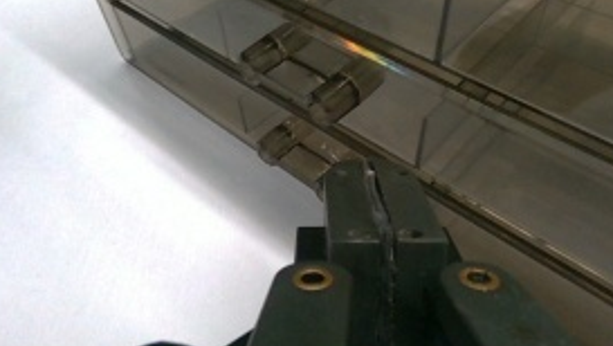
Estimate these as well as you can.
- depth reading for the lowest drawer handle located at (288, 142) (cm): 15.6
- range to the spot at (90, 259) (cm): 16.1
- far object the spot at (165, 248) vs the spot at (88, 86): spot at (88, 86)
- the spot at (3, 50) or the spot at (286, 88) nearer camera: spot at (286, 88)
